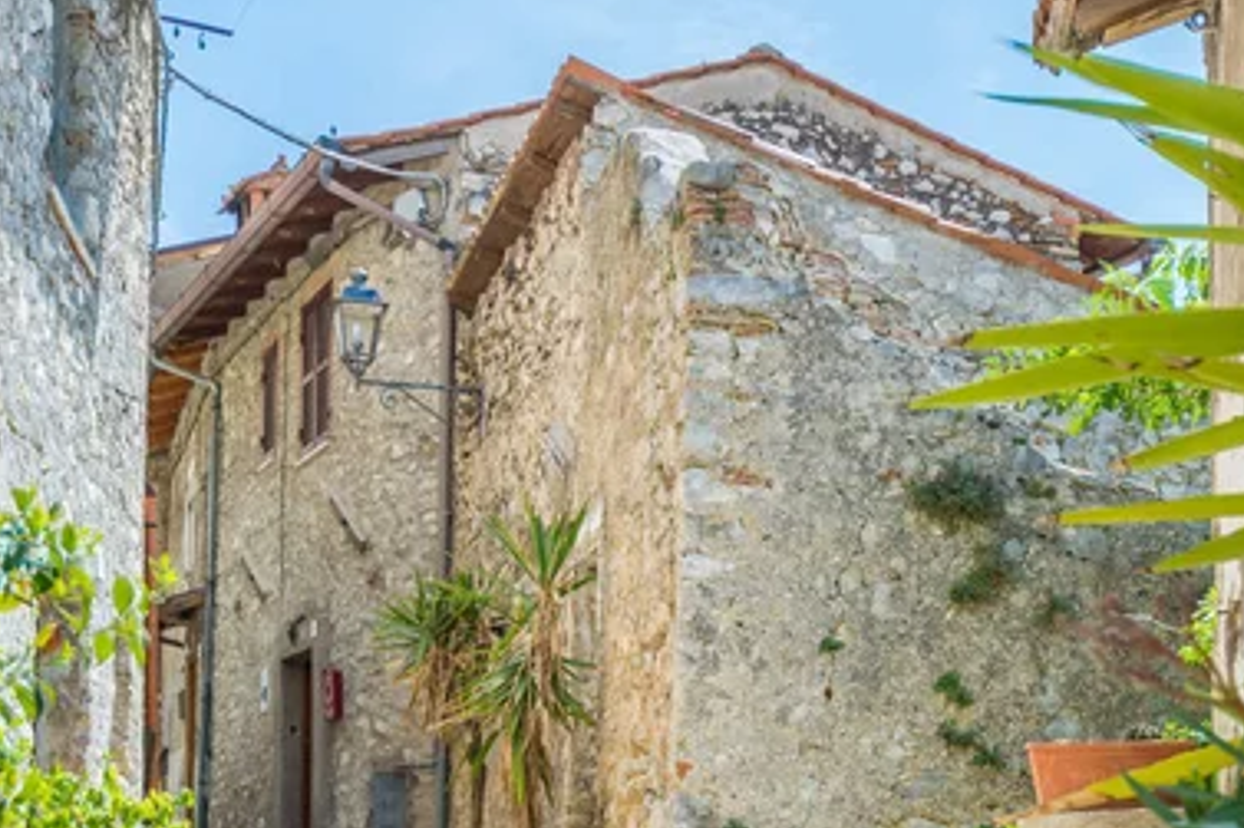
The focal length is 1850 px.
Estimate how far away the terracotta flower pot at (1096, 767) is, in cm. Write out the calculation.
Edge pixels: (1026, 756), (1189, 745)
Real span ≈ 39.8 cm
Span in the image = sqrt((1189 - 1026)^2 + (756 - 745)^2) = 163 px
Distance from the camera = focal length * real span / span in the image = 1850 * 39.8 / 163 = 451.7 cm
